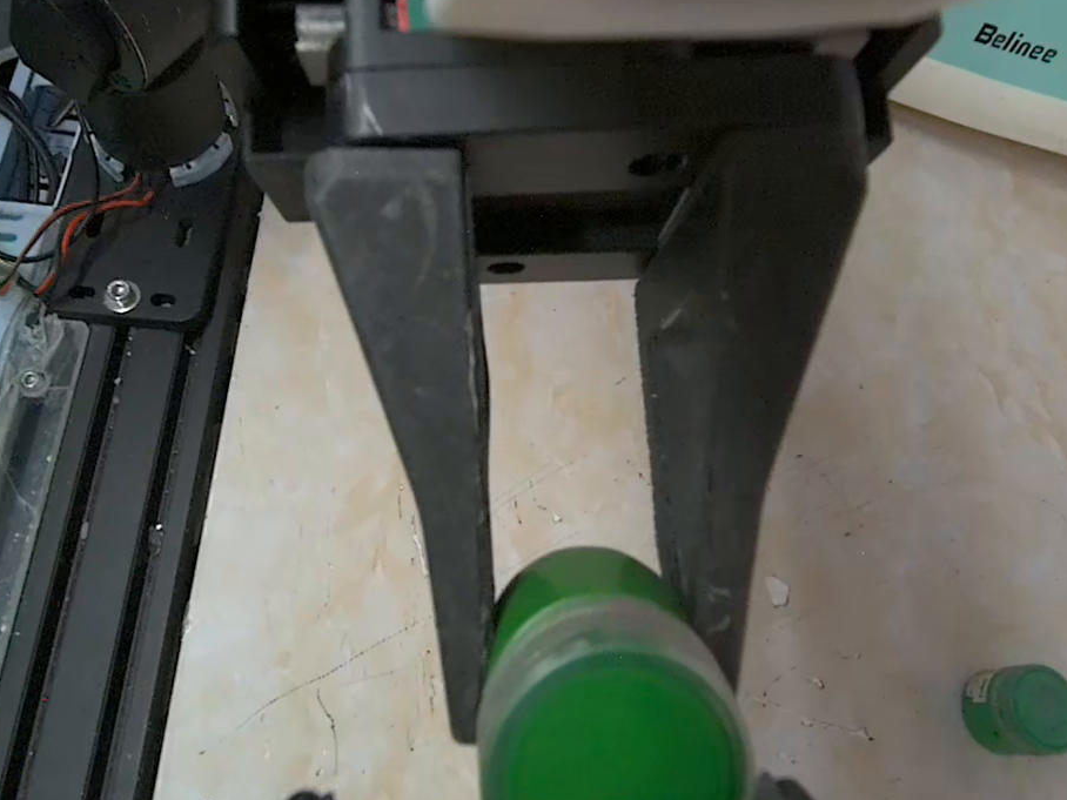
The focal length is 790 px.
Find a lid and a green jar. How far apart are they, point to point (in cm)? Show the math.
Lid: at (1039, 704), depth ≈ 33.0 cm
Green jar: at (616, 757), depth ≈ 9.2 cm
Difference in the image plane ≈ 21.8 cm
Depth difference = 33.0 - 9.2 = 23.8 cm
Straight-line distance = √(difference in the image plane² + depth difference²) = √(21.8² + 23.8²) = 32.3 cm
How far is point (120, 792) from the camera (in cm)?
29.9
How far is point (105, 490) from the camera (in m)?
0.341
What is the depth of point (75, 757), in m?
0.302
